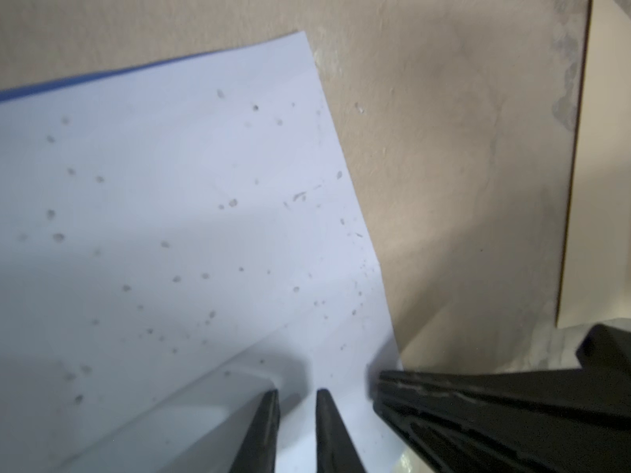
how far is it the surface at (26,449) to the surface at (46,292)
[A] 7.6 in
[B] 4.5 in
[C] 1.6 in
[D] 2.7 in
C

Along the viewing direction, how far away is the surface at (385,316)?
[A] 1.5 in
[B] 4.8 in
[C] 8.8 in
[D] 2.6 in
B

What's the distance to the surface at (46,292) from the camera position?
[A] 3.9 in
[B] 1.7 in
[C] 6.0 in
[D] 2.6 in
D

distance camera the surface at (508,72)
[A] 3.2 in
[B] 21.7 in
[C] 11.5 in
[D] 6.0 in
D

